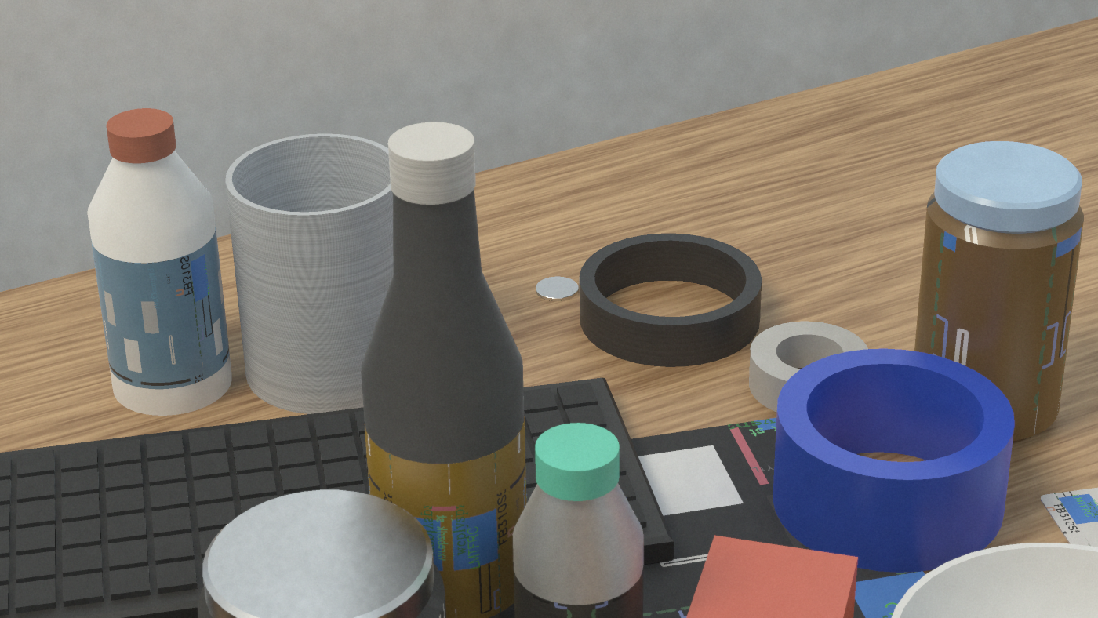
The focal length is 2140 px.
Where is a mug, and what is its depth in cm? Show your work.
Pixel: (310, 265)
Edges: (303, 134), (332, 410)
Apparent span = √((332 − 303)² + (410 − 134)²) = 278 px
Real span ≈ 13.3 cm
Distance from the camera = focal length × real span ÷ apparent span = 2140 × 13.3 ÷ 278 = 102.4 cm
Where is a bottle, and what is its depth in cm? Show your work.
Pixel: (578, 532)
Edges: (518, 520), (638, 520)
Apparent span = 638 − 518 = 120 px
Real span ≈ 4.3 cm
Distance from the camera = focal length × real span ÷ apparent span = 2140 × 4.3 ÷ 120 = 76.7 cm
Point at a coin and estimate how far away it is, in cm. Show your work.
Pixel: (557, 289)
Edges: (536, 289), (578, 289)
Apparent span = 578 − 536 = 42 px
Real span ≈ 2.2 cm
Distance from the camera = focal length × real span ÷ apparent span = 2140 × 2.2 ÷ 42 = 112.1 cm
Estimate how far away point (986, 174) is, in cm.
94.1
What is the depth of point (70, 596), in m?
0.87
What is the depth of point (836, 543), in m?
0.91
